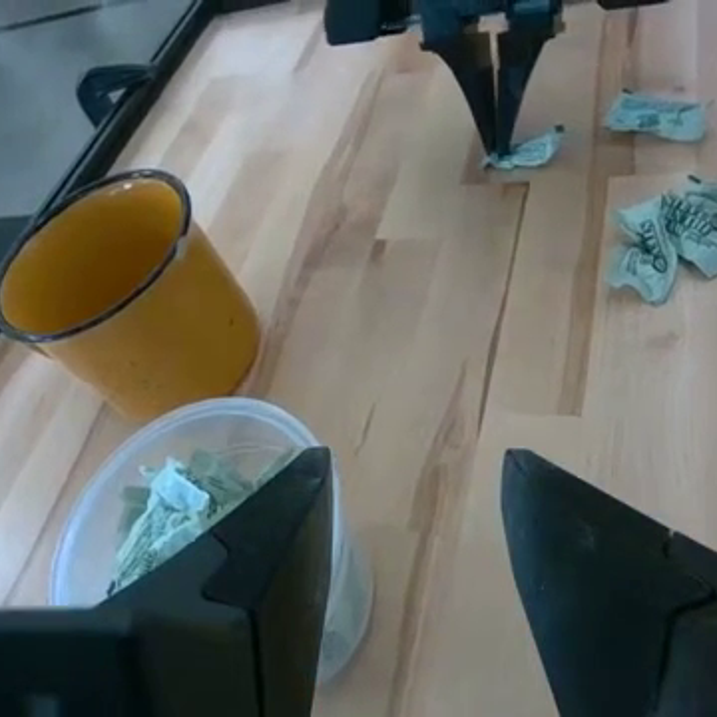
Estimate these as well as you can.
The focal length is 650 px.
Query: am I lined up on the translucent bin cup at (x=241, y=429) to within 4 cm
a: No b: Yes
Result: a: No
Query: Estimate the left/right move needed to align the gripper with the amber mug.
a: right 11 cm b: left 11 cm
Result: b: left 11 cm
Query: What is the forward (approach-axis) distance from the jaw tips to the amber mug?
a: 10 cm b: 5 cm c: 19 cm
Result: c: 19 cm
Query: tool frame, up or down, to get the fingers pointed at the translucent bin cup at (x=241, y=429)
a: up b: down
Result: b: down
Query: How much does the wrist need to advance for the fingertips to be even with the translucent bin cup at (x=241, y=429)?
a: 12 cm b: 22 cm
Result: a: 12 cm
